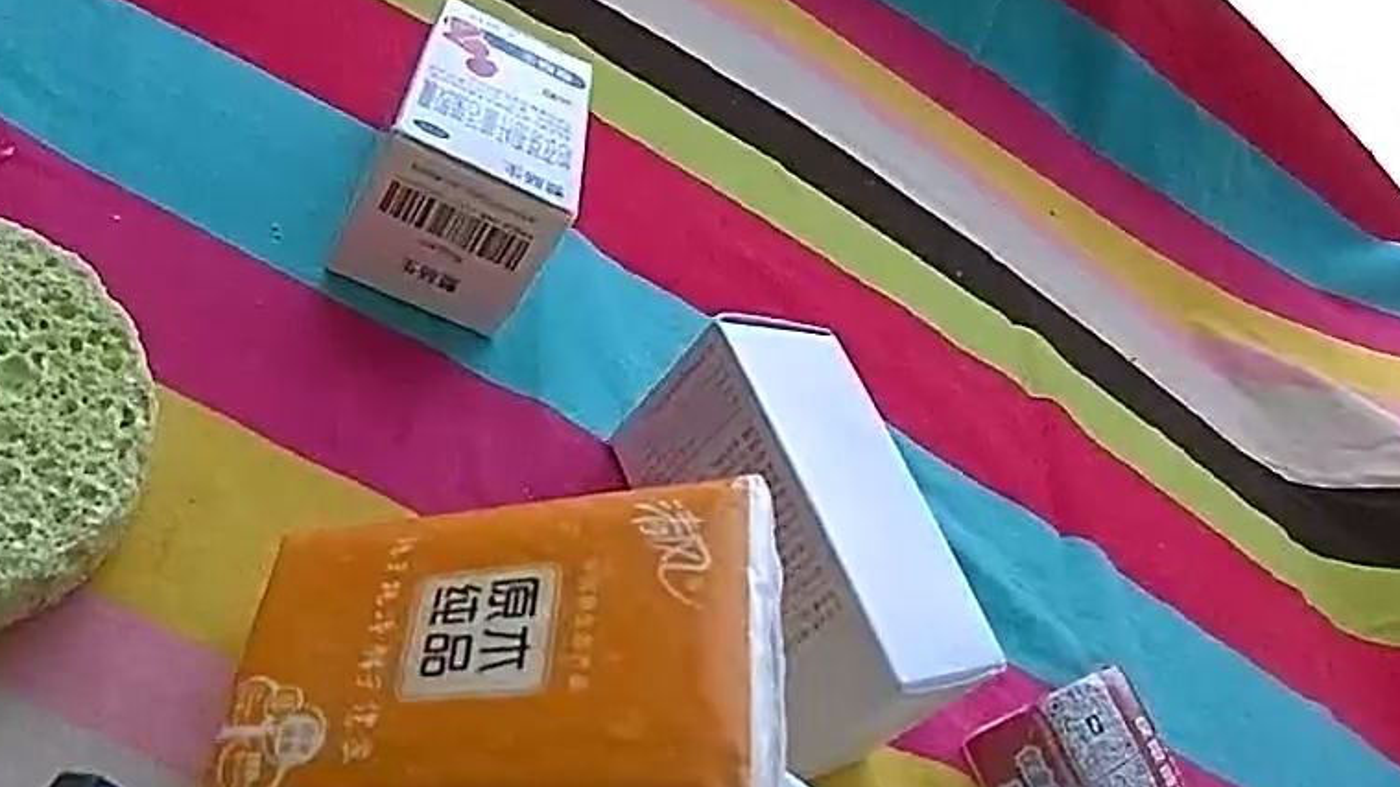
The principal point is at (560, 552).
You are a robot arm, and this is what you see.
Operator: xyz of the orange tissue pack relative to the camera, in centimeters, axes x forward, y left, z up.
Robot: (13.4, 1.0, -2.6)
